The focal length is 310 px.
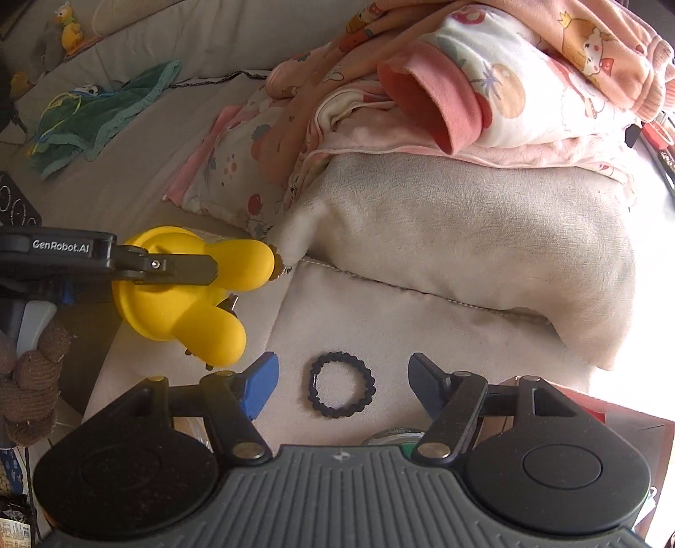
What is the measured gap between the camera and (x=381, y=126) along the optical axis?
18.6 centimetres

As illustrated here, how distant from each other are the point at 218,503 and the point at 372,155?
7.93 inches

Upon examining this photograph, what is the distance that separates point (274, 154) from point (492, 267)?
0.240 m

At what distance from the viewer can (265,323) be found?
0.288 meters

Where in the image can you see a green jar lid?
(395,436)

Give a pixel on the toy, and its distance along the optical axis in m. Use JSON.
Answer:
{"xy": [190, 291], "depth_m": 0.175}

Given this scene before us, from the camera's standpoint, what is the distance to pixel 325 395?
25.3 cm

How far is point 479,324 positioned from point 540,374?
0.255 ft

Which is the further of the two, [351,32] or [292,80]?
[292,80]

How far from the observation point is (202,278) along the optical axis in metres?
0.168

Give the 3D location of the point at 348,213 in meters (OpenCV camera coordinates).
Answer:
(0.005, -0.047, 0.212)

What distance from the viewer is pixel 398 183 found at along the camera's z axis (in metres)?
0.189

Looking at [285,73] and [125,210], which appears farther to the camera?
[125,210]

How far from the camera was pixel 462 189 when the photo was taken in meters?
0.179

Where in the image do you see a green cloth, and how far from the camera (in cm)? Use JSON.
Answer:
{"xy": [97, 114], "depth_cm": 60.2}

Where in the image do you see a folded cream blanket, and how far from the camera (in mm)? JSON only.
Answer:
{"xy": [486, 235], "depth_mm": 188}

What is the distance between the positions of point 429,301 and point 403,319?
30mm

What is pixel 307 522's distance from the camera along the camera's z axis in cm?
3.8

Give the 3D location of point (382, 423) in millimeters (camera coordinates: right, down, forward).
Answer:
(34, 114, 237)

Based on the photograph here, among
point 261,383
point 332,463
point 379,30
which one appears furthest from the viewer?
point 379,30

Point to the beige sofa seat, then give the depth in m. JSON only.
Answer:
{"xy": [380, 329], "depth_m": 0.274}

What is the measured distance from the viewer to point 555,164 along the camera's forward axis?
0.165 m

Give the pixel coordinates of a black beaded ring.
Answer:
(340, 385)
